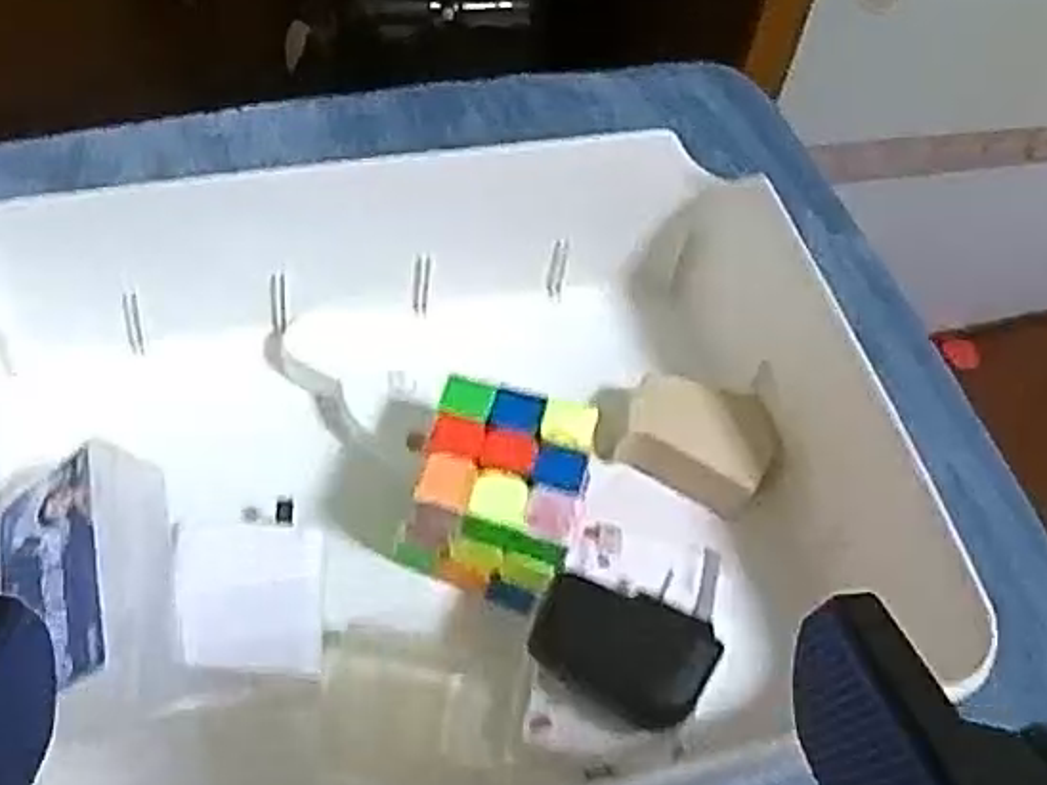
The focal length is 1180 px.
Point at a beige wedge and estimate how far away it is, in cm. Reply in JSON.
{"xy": [698, 442], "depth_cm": 43.1}
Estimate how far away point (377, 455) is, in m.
0.446
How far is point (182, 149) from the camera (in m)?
0.547
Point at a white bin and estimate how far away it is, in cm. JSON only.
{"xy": [889, 423], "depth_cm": 36.9}
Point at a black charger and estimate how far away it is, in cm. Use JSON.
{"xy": [621, 652], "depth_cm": 34.8}
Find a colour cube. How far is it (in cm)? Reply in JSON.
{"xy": [497, 489], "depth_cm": 37.6}
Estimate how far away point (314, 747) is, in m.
0.367
